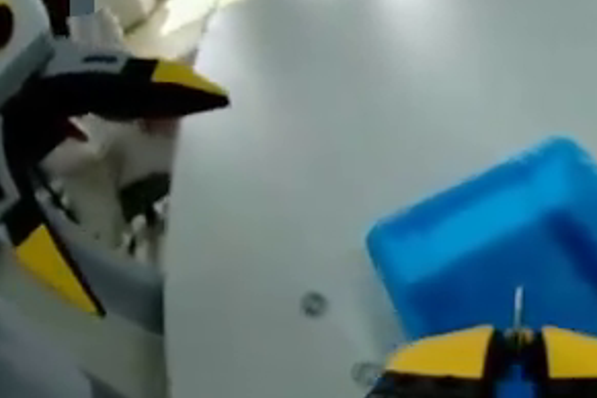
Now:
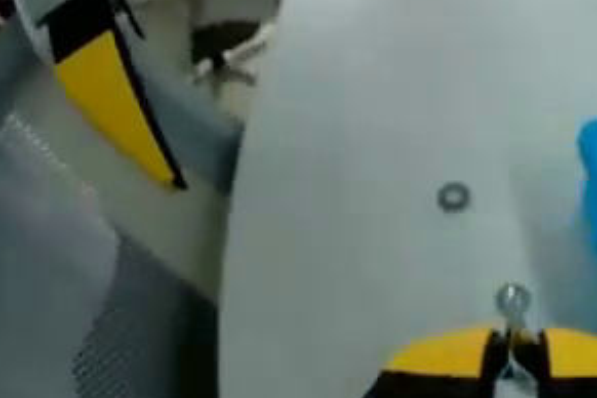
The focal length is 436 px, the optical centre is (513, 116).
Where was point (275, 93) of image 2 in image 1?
[179, 246]
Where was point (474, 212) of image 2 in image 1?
[330, 314]
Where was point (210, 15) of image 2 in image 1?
[132, 172]
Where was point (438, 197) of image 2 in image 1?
[303, 307]
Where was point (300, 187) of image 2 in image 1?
[208, 318]
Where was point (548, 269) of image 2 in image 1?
[390, 347]
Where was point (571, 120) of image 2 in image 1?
hidden
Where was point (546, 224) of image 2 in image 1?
[384, 312]
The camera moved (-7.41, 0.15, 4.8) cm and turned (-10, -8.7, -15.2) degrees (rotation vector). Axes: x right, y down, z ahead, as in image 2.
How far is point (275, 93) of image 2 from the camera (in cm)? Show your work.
In image 1: (179, 246)
Lens distortion: too large to triangulate
Depth by eye: about 24.9 cm
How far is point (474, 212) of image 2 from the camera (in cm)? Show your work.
In image 1: (330, 314)
Lens distortion: too large to triangulate
Depth by eye: about 20.2 cm
